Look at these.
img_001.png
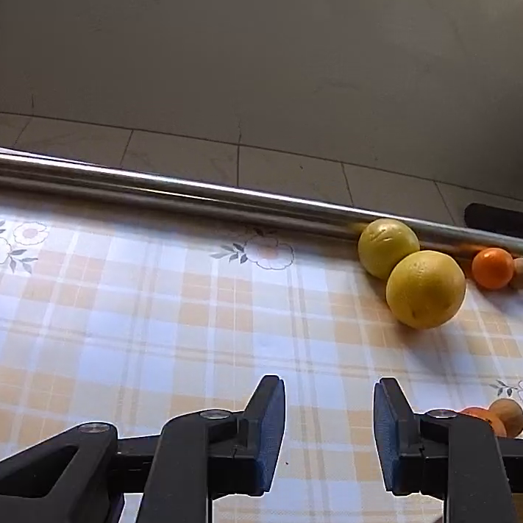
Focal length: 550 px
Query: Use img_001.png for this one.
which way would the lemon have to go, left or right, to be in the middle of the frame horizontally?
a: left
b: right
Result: a
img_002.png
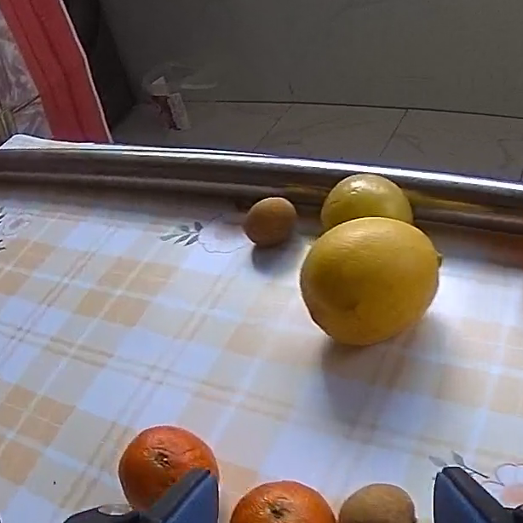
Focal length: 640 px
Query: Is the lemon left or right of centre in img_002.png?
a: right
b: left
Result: a
